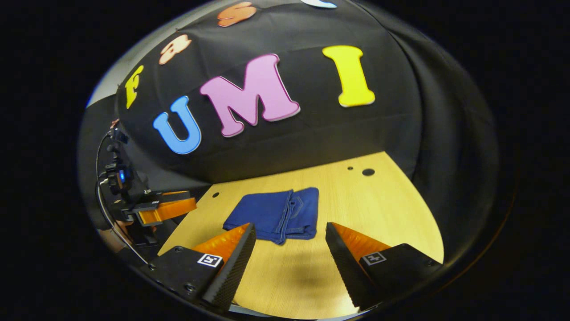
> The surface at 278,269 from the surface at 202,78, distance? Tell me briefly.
About 85.0 cm.
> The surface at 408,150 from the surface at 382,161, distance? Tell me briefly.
About 23.0 cm.
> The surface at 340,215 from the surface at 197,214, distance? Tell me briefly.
About 78.3 cm.
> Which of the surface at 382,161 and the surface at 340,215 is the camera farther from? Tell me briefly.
I'd go with the surface at 382,161.
